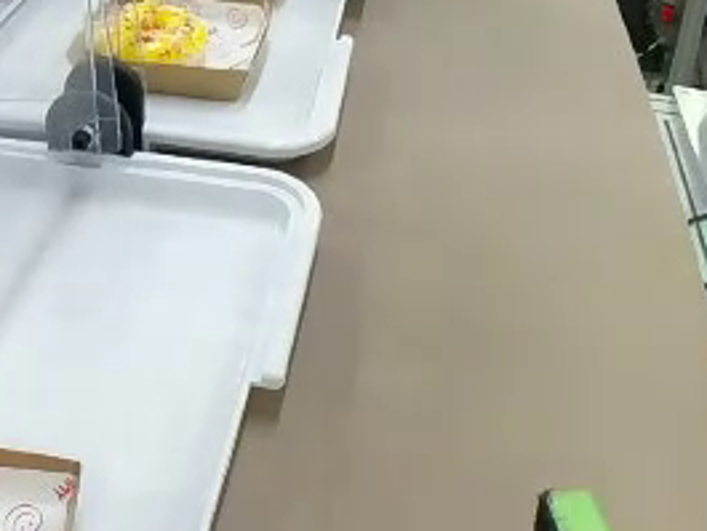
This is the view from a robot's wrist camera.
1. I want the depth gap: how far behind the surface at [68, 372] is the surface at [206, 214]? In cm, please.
about 11.2 cm
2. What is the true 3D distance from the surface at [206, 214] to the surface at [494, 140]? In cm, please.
about 23.8 cm
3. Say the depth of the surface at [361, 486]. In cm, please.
about 45.4 cm
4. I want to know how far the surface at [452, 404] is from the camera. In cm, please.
about 50.3 cm
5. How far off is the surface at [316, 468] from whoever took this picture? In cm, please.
about 45.9 cm
